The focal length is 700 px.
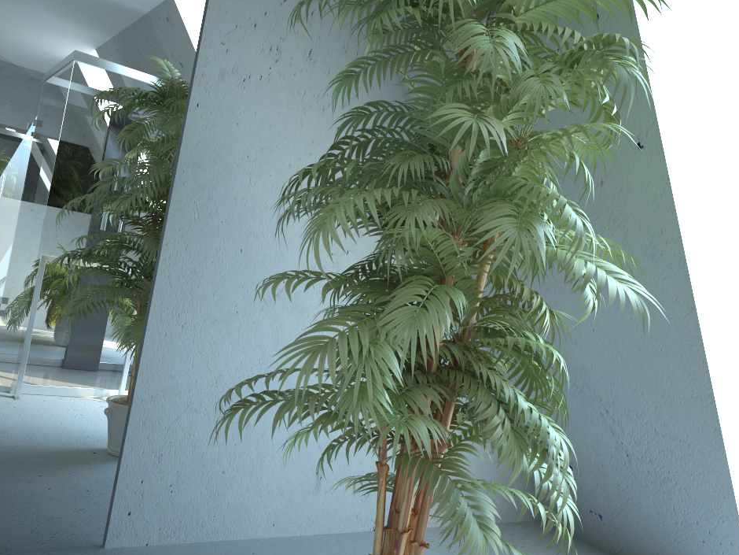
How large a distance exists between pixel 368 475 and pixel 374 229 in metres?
0.68

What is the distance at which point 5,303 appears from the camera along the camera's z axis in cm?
214

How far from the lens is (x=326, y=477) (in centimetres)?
285

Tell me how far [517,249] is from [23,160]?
160 centimetres

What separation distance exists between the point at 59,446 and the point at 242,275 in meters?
0.83

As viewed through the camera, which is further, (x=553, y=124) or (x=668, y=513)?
(x=668, y=513)

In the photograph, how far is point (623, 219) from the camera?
2304 millimetres

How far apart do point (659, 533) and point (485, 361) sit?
1.83m

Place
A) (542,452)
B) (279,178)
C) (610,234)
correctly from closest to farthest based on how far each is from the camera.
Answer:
(542,452)
(610,234)
(279,178)

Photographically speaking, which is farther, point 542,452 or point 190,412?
point 190,412

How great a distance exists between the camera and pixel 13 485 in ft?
7.22

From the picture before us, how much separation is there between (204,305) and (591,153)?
1.40 m

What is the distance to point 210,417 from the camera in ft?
8.32

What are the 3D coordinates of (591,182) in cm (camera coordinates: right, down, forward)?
(74, -32, 233)

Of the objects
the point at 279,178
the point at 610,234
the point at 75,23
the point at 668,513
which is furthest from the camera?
the point at 668,513

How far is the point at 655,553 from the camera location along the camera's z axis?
303 centimetres

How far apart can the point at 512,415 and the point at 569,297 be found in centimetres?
125

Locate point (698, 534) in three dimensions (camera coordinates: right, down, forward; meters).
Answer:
(1.30, 1.01, 2.75)

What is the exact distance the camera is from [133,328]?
2.36m

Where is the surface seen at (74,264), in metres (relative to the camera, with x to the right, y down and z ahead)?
(-0.95, -0.04, 2.24)

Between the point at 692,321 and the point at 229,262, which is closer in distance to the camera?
the point at 692,321

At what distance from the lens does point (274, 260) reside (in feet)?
8.60

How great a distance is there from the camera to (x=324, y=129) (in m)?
2.69
